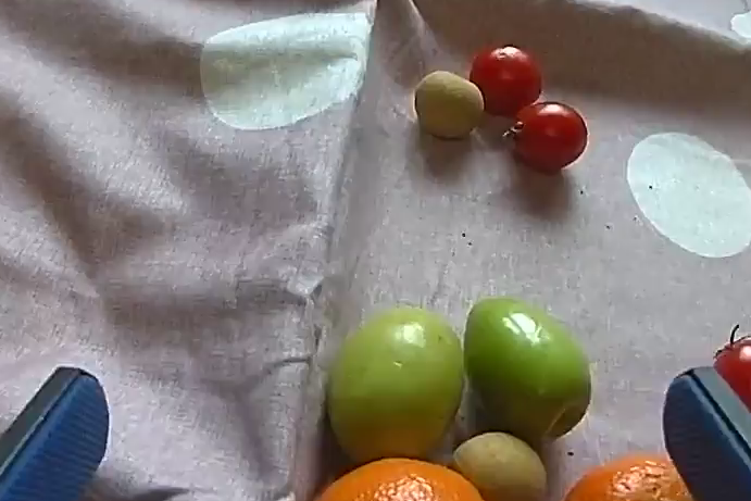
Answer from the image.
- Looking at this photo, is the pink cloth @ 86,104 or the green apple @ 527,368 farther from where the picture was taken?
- The pink cloth.
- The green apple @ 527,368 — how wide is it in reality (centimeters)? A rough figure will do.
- 3 cm.
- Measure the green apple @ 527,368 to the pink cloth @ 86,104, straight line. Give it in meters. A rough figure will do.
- 0.18 m.
